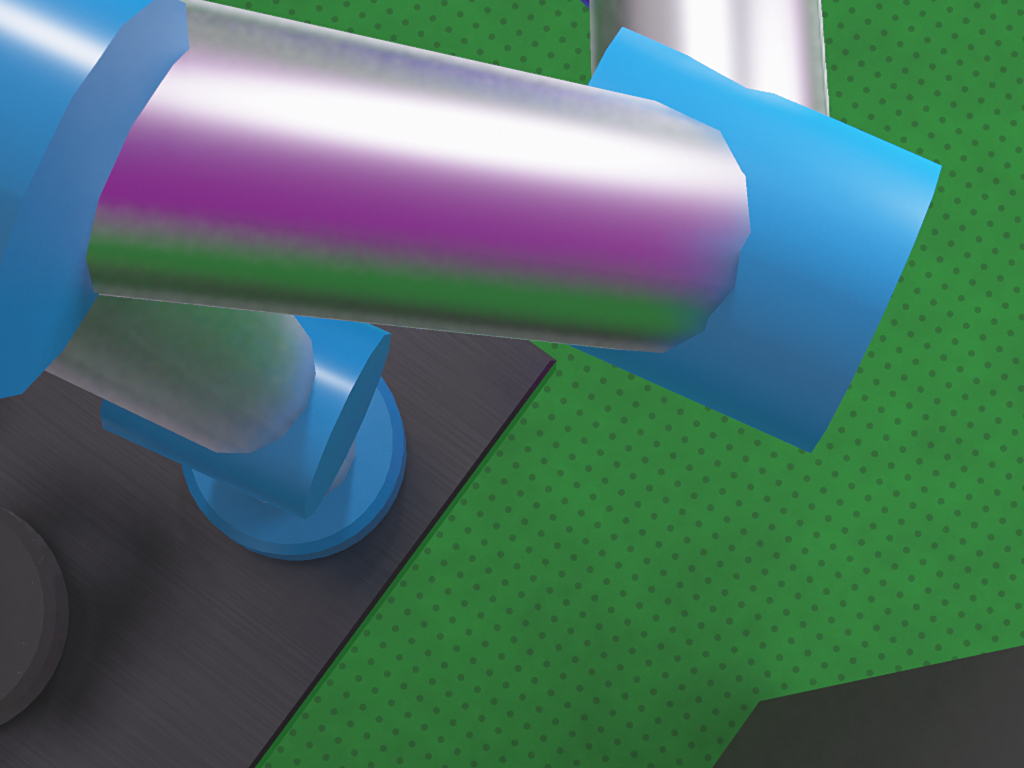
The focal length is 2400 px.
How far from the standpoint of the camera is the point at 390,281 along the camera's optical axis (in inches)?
16.54

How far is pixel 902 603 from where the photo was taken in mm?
1913

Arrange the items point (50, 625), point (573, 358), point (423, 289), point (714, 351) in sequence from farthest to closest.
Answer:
1. point (573, 358)
2. point (50, 625)
3. point (714, 351)
4. point (423, 289)

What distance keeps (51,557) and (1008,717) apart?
14.91 inches

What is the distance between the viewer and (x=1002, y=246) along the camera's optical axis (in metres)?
1.957

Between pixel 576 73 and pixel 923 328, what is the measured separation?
353 mm

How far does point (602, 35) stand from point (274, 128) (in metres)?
0.149

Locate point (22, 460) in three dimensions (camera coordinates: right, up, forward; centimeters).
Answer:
(-19.9, -3.1, 97.6)

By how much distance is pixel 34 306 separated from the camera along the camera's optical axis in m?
0.359

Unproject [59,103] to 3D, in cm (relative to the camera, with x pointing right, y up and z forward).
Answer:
(-6.3, 3.9, 33.2)

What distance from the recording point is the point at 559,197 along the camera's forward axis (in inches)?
17.25

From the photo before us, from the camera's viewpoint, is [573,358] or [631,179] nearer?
[631,179]

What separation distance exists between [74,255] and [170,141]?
0.077 ft

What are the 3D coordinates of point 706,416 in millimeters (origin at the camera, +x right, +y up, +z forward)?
(157, -26, 1936)

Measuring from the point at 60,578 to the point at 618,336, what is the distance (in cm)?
52.9

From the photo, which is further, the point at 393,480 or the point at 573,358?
the point at 573,358

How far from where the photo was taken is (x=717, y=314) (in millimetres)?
482

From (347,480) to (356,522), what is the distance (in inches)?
0.66

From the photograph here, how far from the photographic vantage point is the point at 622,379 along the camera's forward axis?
6.366ft

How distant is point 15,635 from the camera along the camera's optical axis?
93.0 cm

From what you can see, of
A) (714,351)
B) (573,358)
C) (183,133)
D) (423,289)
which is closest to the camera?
(183,133)

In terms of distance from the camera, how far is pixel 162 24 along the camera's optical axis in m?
0.360

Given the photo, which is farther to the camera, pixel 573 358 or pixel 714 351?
pixel 573 358
